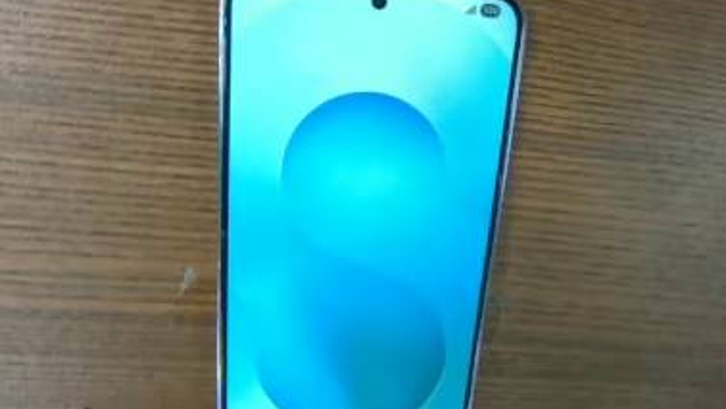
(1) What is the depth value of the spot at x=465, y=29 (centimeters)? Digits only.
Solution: 14.7
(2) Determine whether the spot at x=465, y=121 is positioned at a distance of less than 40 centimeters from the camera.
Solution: Yes
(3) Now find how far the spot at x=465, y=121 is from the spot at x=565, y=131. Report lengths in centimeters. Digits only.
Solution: 3.2
